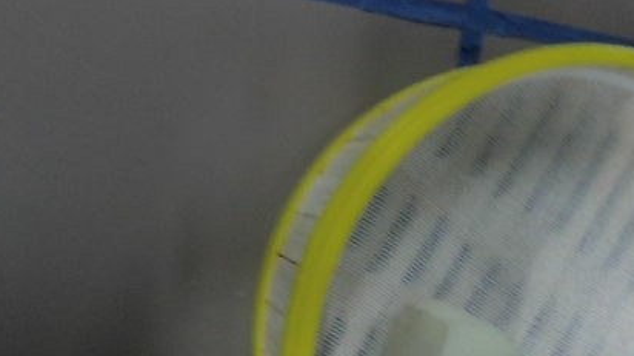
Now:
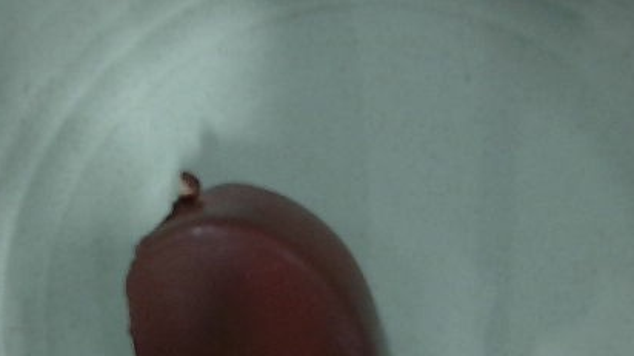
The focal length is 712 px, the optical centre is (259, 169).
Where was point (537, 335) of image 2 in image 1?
out of view
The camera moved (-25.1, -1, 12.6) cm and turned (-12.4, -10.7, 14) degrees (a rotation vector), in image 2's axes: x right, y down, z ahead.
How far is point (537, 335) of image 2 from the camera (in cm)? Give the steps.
In image 1: out of view, so can't triangulate
Depth ≈ 15.3 cm
